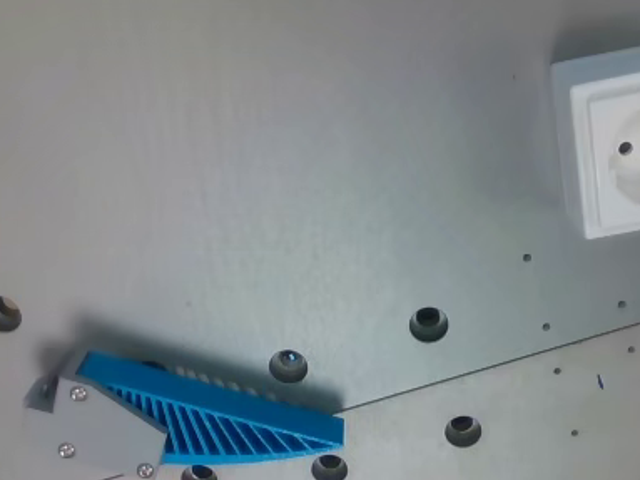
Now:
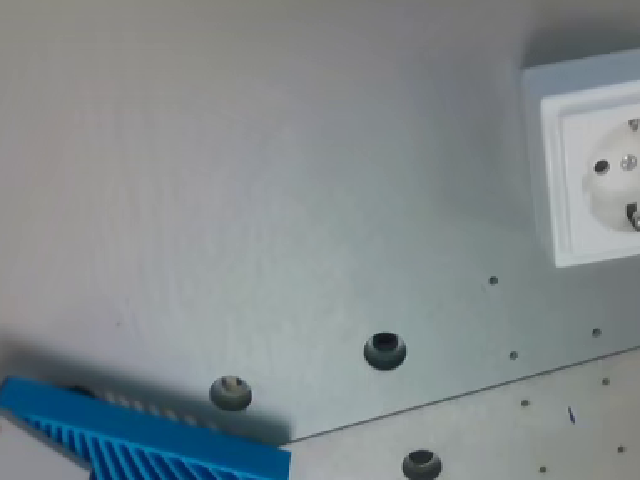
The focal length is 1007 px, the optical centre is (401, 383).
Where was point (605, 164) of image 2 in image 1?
[629, 146]
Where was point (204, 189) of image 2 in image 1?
[267, 178]
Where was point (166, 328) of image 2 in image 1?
[231, 306]
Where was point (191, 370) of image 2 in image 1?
[253, 345]
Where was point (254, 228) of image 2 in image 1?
[311, 212]
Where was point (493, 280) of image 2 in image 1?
[527, 257]
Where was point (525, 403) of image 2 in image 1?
[557, 371]
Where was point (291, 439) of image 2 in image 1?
[343, 407]
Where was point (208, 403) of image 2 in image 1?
[267, 376]
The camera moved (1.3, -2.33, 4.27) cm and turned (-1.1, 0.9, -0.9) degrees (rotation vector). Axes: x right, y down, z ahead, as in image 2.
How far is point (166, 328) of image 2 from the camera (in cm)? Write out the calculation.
Match in image 1: (231, 306)
Lens distortion: small
With the camera's turn undone = (231, 306) rotated by (1.1, -0.9, 0.9) degrees = (216, 283)
Shift in x = 216 - 166 = 50 px
Pixels from centre = 216 - 401 = -185 px
Depth = (focal length * move right - pixels from centre * move ahead) / shift = (1007 * 1.3 - (-185) * 4.27) / 50 = (1309.1 - (-789.95)) / 50 = 2099.05 / 50 = 42.0 cm
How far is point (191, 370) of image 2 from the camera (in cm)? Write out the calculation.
Match in image 1: (253, 345)
Lens distortion: small
With the camera's turn undone = (253, 345) rotated by (1.1, -0.9, 0.9) degrees = (237, 323)
Shift in y = 323 - 370 = -47 px
Pixels from centre = 323 - 383 = -60 px
Depth = (focal length * move down - pixels from centre * move ahead) / shift = (1007 * (-2.33) - (-60) * 4.27) / (-47) = (-2346.31 - (-256.2)) / (-47) = -2090.11 / (-47) = 44.5 cm
